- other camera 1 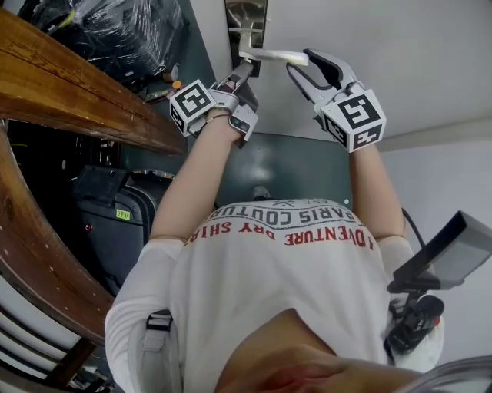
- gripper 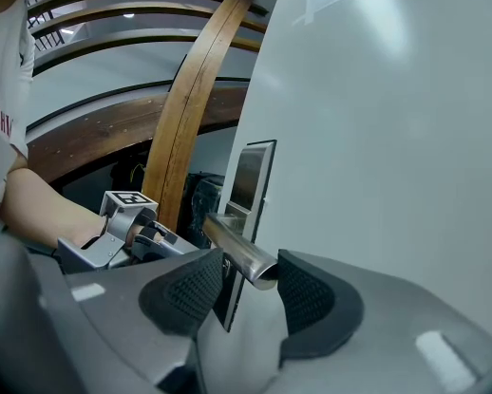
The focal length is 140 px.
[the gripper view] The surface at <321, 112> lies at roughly 15.0 centimetres from the camera.
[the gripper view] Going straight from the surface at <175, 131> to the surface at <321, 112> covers 52.1 centimetres.
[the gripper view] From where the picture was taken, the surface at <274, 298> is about 17.4 centimetres away.
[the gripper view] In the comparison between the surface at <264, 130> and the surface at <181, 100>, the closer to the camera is the surface at <264, 130>.
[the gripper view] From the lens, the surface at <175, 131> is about 48.9 centimetres away.
